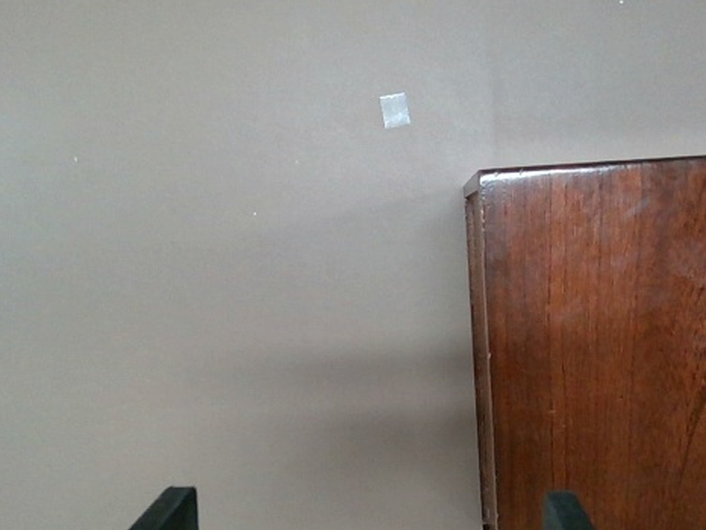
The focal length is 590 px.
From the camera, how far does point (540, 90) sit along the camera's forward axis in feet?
1.73

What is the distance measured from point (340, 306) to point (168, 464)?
242 millimetres

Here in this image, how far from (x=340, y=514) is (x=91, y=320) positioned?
0.32m

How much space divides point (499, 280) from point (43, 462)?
0.53 meters

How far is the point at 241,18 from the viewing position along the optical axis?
0.56 m

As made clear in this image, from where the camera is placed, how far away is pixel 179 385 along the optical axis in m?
0.60

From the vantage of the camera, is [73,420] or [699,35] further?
[73,420]

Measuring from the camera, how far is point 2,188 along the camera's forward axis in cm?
60.4

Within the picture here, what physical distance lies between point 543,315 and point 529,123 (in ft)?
0.83

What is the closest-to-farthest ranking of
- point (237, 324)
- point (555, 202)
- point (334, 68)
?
1. point (555, 202)
2. point (334, 68)
3. point (237, 324)

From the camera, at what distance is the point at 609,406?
0.34 metres

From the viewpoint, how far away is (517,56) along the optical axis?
528 millimetres

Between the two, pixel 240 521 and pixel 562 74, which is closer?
pixel 562 74

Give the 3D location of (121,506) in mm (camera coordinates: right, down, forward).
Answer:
(-237, 250, 620)

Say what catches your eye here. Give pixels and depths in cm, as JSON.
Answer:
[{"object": "box", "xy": [694, 397], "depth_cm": 33.5}]

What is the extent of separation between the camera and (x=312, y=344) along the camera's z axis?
1.895 ft

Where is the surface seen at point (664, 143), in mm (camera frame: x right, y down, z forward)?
(286, -112, 516)

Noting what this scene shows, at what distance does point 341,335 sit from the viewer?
1.880 feet
